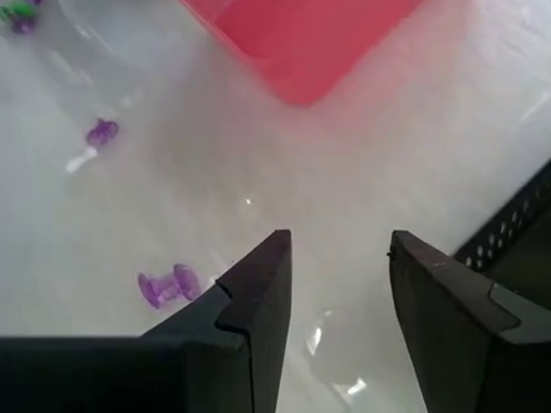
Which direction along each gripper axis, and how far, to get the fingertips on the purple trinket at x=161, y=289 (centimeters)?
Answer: left by 10.0 cm, down by 8.8 cm, forward by 11.0 cm
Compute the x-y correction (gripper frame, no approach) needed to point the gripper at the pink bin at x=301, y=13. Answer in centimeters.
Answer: left by 1.8 cm, up by 6.8 cm
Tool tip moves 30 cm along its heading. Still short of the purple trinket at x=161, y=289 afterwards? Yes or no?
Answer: no
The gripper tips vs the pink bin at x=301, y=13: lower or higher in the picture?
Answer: lower
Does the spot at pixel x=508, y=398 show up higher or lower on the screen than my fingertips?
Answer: lower
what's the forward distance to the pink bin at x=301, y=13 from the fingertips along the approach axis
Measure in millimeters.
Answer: 208 mm
